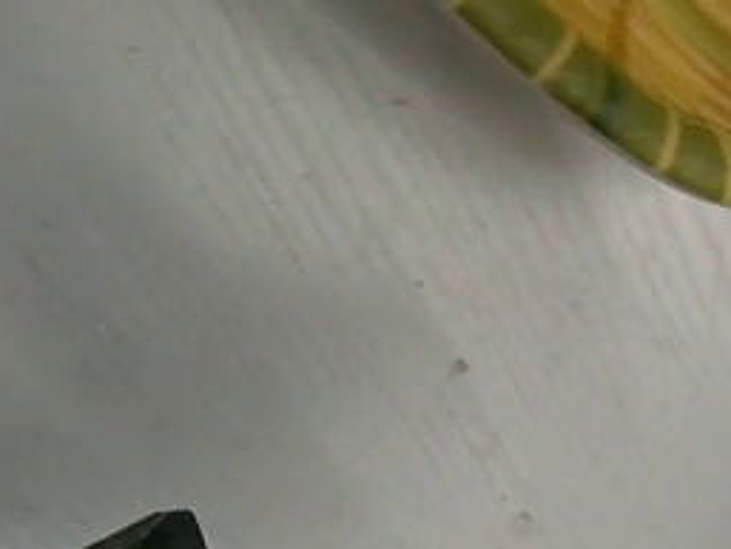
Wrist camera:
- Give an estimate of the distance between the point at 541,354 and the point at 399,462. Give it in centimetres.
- 3.3 cm
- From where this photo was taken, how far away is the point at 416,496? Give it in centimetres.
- 20.0 cm
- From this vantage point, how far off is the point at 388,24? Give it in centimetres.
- 18.5 cm
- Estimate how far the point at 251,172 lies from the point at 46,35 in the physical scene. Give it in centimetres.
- 3.4 cm
